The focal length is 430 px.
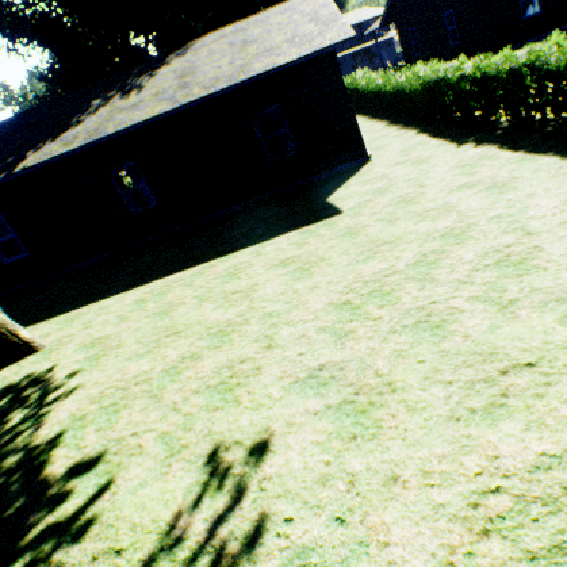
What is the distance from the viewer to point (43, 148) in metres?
14.2

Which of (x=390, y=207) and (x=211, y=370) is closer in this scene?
(x=211, y=370)

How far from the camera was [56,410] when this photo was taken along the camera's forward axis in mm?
7072

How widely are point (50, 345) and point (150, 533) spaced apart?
6.97 m

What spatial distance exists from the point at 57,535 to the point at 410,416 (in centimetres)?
361

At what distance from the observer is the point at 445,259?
20.1ft

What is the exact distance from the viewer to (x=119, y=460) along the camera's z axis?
5259 mm

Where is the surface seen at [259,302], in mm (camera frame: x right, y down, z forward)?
(-372, 302, 7517)

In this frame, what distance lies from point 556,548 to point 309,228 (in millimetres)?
8155

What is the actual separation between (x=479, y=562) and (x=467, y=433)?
1.00 meters

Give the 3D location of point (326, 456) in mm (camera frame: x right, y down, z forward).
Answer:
(412, 1545, 3953)

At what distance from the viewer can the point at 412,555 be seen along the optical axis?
2.90 metres

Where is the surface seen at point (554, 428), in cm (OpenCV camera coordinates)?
(210, 112, 317)

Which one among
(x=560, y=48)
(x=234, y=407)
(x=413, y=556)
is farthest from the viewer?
(x=560, y=48)

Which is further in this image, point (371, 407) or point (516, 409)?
point (371, 407)

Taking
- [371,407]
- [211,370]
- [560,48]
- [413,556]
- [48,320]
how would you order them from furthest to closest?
[48,320] > [560,48] > [211,370] > [371,407] > [413,556]

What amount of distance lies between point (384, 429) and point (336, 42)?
1069 centimetres

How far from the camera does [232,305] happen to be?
789 cm

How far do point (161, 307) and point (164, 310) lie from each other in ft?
0.78

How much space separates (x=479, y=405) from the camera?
3668mm

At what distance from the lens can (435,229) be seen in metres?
7.19

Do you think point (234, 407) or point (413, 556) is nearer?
point (413, 556)

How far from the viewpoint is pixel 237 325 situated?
7077 millimetres
